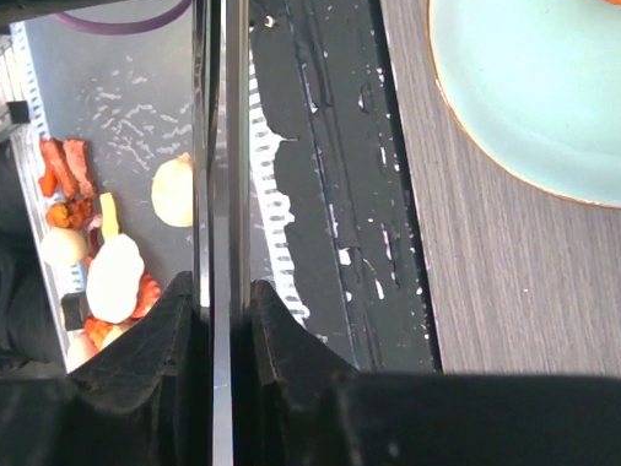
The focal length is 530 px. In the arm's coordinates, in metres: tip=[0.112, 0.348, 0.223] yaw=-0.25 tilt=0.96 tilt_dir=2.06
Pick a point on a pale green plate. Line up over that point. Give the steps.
Pale green plate: pixel (603, 93)
Spot straight below the gripper: (486, 197)
Gap right in the picture ≈ 0.052 m
Gap up in the picture ≈ 0.057 m
Picture right, in the arm's axes = (cos(yaw), sin(yaw)) = (cos(-0.25), sin(-0.25)) = (0.969, -0.247)
Picture up, in the arm's axes = (-sin(yaw), cos(yaw)) = (0.247, 0.969)
Move = gap right × picture right + gap up × picture up = 0.052 × (0.969, -0.247) + 0.057 × (0.247, 0.969) = (0.064, 0.042) m
Goal = tip + move = (0.112, 0.348) + (0.064, 0.042) = (0.176, 0.390) m
Distance to move = √(0.064² + 0.042²) = 0.077 m
Lined up before the move (within 0.02 m)? 0.077 ≥ 0.02, so no
